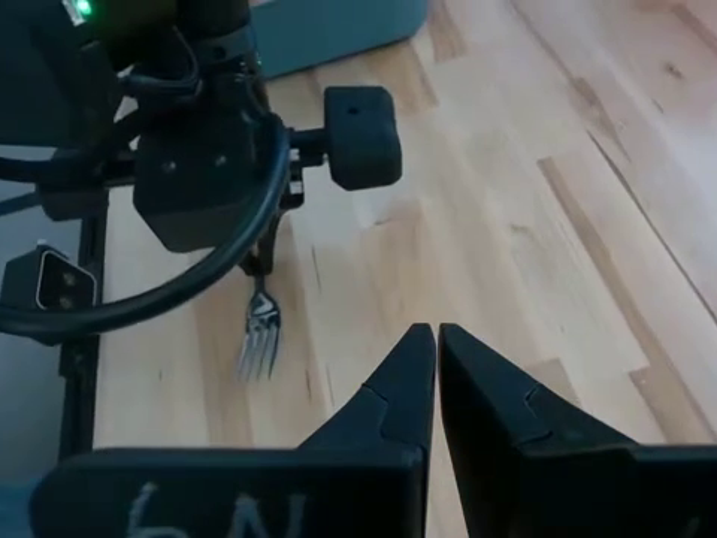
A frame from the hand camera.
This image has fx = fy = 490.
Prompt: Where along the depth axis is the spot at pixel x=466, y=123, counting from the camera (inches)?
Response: 14.2

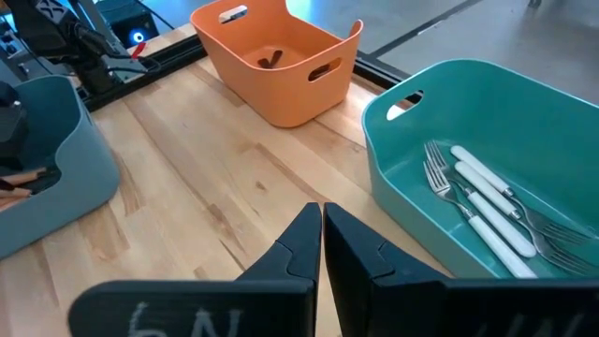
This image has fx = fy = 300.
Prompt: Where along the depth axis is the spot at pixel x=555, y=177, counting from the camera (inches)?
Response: 13.1

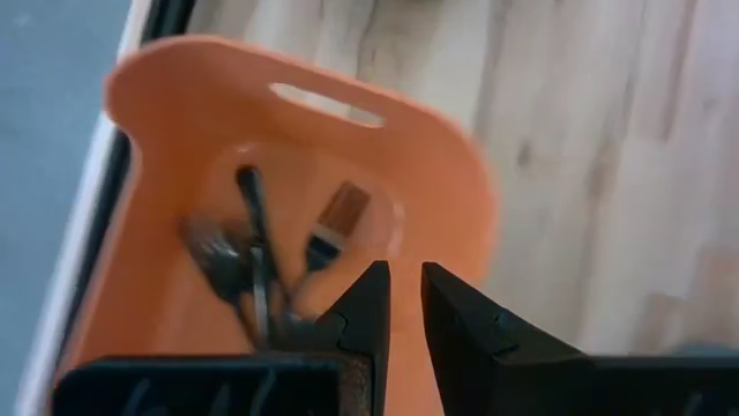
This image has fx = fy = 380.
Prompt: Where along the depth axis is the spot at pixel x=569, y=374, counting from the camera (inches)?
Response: 1.6

